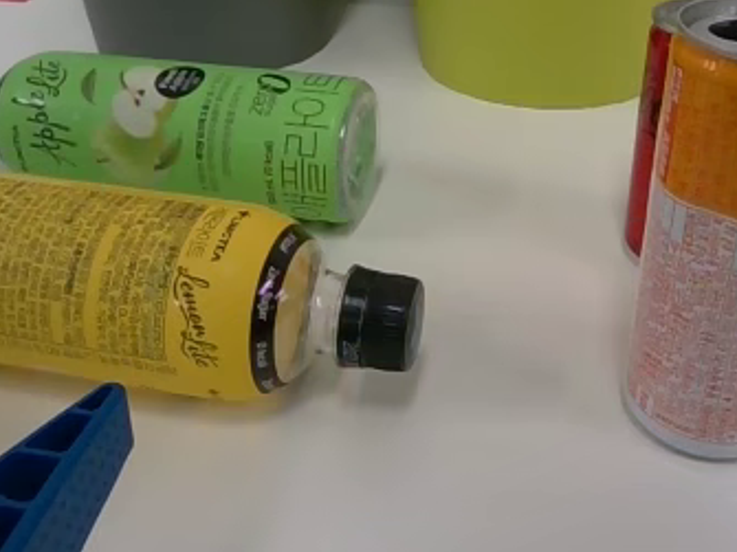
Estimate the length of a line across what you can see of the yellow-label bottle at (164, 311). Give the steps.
True span: about 6.0 cm
Edges: (155, 387), (180, 196)
Apparent span = sqrt((180 - 155)^2 + (387 - 196)^2) = 193 px
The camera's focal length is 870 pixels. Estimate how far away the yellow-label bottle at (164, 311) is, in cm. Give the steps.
Distance = focal length * true span / apparent span = 870 * 6.0 / 193 = 27.0 cm
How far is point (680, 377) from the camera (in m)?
0.254
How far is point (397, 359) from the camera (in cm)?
26.4
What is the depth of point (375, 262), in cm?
35.8
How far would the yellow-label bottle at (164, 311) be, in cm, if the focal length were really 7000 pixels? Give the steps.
Distance = focal length * true span / apparent span = 7000 * 6.0 / 193 = 217.6 cm
